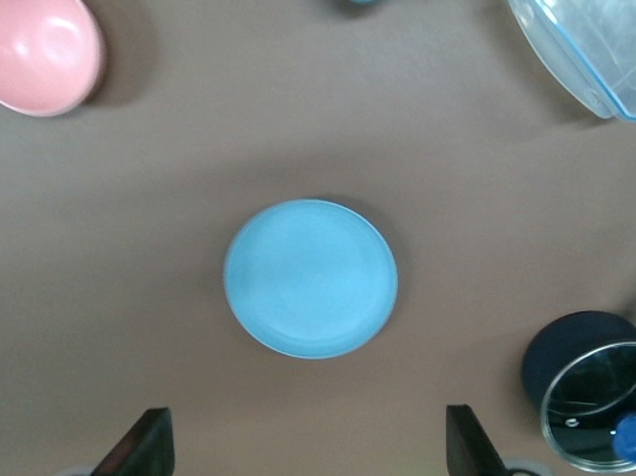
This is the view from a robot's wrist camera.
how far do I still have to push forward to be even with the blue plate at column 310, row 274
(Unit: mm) 401 millimeters forward.
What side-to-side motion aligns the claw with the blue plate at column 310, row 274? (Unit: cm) My estimate is 2.3 centimeters left.
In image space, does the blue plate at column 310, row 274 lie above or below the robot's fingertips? The blue plate at column 310, row 274 appears above the robot's fingertips in the shot.
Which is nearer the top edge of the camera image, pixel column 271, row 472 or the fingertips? The fingertips are closer to the top edge than pixel column 271, row 472.
